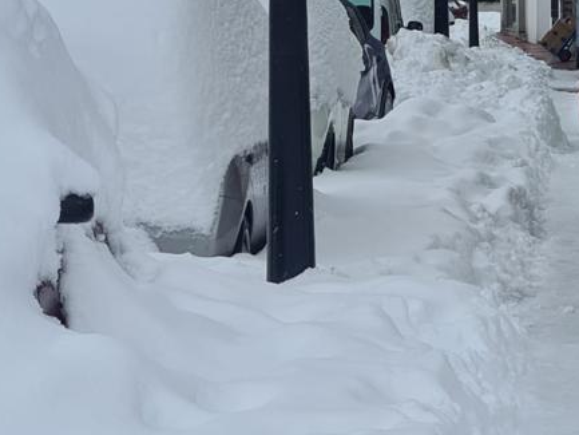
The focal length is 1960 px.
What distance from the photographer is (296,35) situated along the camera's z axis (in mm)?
9117

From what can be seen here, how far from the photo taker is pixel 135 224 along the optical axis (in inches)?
367

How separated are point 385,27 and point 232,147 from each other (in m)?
18.8

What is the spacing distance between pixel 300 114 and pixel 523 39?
41.9 metres

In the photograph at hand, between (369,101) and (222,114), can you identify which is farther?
(369,101)

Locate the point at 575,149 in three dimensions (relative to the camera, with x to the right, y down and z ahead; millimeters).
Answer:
(2797, -667, 19098)

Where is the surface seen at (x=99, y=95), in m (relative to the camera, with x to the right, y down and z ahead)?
(-0.78, -0.50, 8.11)

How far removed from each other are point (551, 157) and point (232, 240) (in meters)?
8.61

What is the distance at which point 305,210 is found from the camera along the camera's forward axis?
30.7 ft

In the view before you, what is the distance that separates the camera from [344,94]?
573 inches

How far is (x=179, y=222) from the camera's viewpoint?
931cm

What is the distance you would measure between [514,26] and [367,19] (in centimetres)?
2844

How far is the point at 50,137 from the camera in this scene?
22.2ft

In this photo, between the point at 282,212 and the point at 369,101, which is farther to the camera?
the point at 369,101

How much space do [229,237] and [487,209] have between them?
355 cm

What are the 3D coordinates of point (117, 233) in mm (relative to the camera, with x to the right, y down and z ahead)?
(-662, 62, 7523)

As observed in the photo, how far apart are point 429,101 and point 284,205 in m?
9.41

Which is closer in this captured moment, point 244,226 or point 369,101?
point 244,226

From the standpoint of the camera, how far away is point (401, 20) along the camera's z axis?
2996 centimetres

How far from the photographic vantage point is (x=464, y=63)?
2671 cm

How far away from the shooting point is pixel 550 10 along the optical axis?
48429mm
